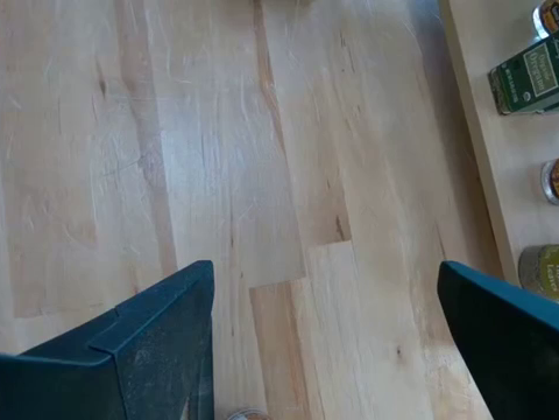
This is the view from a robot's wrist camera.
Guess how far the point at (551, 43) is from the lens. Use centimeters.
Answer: Approximately 26.1 cm
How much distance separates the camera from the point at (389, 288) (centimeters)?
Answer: Approximately 29.3 cm
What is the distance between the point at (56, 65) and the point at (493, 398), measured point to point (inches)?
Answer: Approximately 10.6 in
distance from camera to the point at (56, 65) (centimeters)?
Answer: Approximately 23.2 cm
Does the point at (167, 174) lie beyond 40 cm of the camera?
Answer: No
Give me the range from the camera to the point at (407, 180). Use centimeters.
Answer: Approximately 31.8 cm
